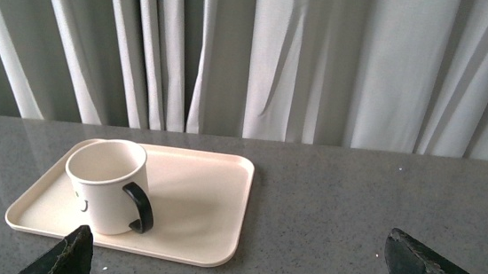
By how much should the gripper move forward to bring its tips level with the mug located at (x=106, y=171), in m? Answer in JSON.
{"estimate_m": 0.309}
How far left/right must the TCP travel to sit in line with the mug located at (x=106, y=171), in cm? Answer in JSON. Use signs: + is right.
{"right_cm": -14.2}
